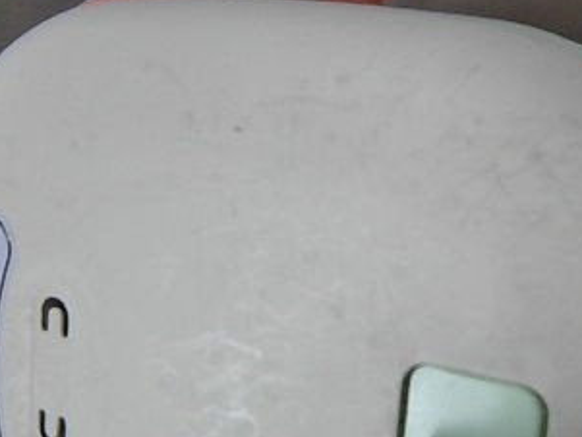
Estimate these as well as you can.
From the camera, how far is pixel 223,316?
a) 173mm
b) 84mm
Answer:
a)
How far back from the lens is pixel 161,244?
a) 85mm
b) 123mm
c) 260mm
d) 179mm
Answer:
d)
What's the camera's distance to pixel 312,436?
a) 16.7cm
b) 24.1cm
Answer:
a)
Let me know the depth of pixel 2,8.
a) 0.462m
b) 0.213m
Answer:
a)
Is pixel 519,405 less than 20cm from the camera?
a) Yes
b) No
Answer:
a)
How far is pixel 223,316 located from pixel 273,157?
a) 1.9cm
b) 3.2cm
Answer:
b)
